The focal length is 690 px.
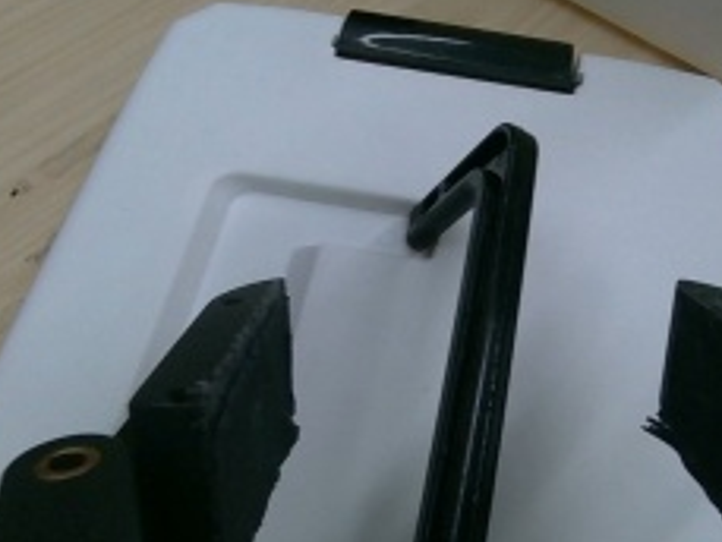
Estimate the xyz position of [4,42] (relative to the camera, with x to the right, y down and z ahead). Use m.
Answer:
(-0.122, -0.079, 0.247)

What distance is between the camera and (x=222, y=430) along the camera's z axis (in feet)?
0.240

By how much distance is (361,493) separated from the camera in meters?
0.145

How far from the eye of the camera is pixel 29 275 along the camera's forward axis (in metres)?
0.203

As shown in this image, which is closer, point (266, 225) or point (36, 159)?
point (266, 225)

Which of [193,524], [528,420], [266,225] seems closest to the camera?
[193,524]

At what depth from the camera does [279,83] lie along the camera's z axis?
0.634 ft

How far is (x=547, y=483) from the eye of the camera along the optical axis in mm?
142

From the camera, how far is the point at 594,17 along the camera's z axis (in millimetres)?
236

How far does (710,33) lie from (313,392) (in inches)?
6.40

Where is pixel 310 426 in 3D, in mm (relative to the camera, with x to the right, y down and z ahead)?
(-11, 35, 153)

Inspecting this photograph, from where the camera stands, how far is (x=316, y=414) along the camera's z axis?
0.506 ft

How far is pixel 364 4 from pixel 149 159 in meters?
0.105

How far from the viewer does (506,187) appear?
0.337 ft

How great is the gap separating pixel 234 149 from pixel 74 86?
0.085 meters

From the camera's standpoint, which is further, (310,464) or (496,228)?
(310,464)

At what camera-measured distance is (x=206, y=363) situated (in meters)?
0.078

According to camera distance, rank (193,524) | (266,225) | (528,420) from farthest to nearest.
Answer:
(266,225)
(528,420)
(193,524)

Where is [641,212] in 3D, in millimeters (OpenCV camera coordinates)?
(71, -15, 168)

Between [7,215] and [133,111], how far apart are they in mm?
55

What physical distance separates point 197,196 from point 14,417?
0.066 m

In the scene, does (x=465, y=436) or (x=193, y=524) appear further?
(x=465, y=436)

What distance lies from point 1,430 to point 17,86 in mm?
132
